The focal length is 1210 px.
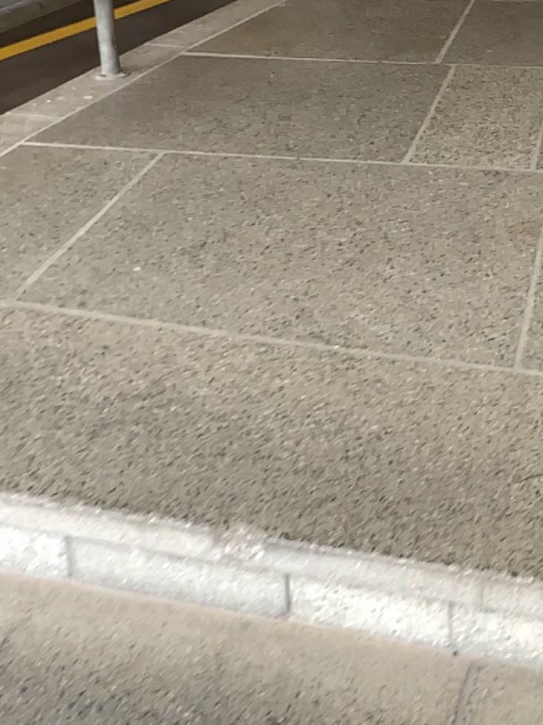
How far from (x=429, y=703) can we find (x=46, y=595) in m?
0.47

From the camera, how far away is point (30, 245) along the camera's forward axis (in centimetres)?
201

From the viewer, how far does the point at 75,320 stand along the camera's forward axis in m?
1.78

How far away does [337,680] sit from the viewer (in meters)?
1.32

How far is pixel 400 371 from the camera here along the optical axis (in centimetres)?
159

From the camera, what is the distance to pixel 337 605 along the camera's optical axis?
1379 millimetres

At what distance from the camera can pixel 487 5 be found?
326cm

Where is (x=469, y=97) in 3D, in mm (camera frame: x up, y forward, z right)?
(573, 2573, 428)

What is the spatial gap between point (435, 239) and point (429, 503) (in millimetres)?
699

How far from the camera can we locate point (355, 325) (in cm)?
171

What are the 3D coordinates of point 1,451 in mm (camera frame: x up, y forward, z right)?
(-104, 1498, -321)

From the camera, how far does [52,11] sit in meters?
2.58

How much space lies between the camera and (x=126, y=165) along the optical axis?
230cm

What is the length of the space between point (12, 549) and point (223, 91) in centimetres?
145

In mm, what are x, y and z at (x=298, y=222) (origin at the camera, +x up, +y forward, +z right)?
(234, 2032, 44)

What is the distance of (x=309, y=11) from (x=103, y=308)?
5.65ft
